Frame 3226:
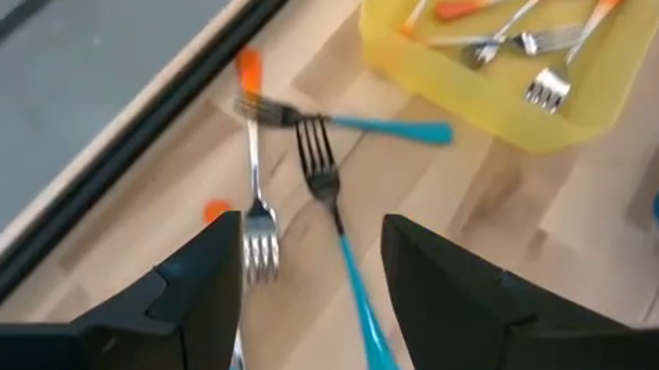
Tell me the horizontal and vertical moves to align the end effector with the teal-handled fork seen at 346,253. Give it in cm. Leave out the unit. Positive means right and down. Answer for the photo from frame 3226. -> [+4.2, +12.3]
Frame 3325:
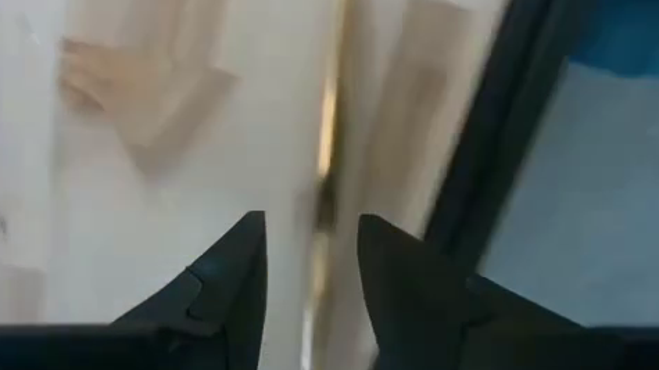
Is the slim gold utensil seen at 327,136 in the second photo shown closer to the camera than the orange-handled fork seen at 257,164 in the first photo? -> yes
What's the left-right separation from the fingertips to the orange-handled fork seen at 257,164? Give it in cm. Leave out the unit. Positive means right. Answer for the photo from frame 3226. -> -2.3
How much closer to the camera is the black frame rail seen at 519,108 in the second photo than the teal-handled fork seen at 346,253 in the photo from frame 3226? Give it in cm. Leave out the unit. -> 21.3
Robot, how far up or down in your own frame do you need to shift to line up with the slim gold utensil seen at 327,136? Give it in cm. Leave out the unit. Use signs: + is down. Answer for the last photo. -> -2.1
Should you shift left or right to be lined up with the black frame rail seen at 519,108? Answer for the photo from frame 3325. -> right
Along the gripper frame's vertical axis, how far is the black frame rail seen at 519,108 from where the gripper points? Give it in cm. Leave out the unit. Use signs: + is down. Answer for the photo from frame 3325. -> -2.8
